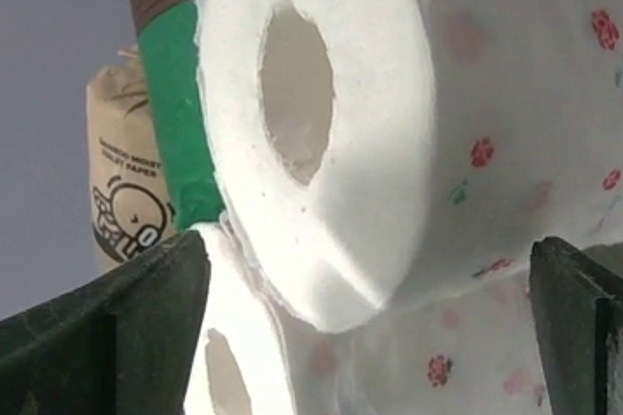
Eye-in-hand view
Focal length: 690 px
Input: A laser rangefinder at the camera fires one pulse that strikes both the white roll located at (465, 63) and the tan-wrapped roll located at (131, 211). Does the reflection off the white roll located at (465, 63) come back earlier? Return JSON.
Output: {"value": "yes"}
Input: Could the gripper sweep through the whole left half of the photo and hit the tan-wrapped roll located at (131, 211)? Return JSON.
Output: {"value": "yes"}
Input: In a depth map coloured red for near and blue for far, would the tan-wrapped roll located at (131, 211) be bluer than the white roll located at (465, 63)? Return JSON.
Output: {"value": "yes"}
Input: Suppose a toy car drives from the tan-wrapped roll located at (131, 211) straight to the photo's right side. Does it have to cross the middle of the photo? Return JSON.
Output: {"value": "yes"}
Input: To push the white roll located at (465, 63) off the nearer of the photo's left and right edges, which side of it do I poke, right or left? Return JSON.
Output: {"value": "left"}
